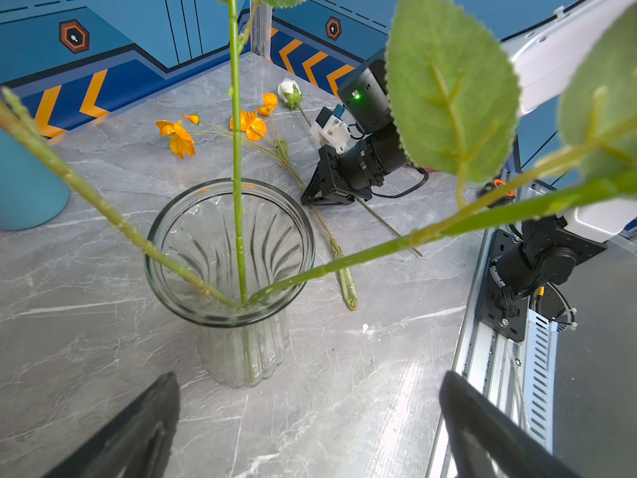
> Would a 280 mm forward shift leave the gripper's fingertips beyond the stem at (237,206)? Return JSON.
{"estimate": true}
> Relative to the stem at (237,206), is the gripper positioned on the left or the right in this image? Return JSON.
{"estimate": "right"}
